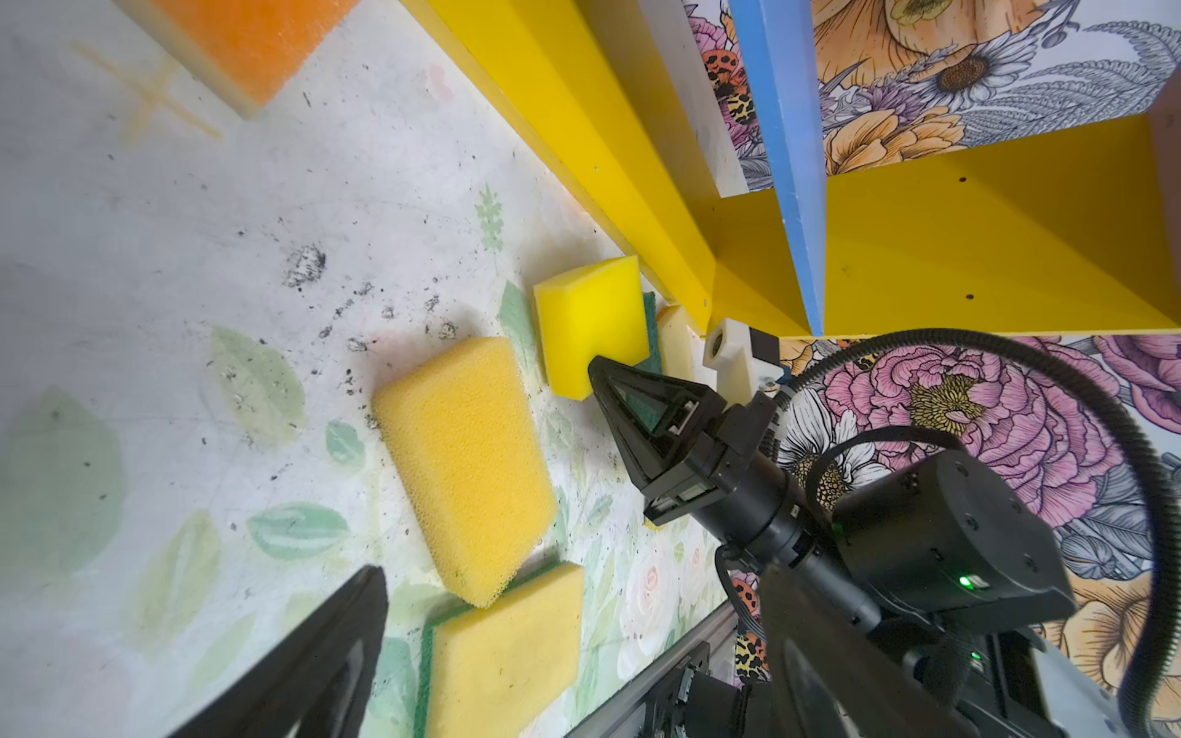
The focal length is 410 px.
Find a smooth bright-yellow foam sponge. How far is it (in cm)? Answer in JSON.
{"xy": [453, 413], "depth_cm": 18.9}
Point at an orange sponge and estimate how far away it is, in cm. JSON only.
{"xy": [243, 44], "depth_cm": 13.0}
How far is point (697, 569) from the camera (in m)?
0.555
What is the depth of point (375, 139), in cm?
18.3
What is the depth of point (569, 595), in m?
0.274
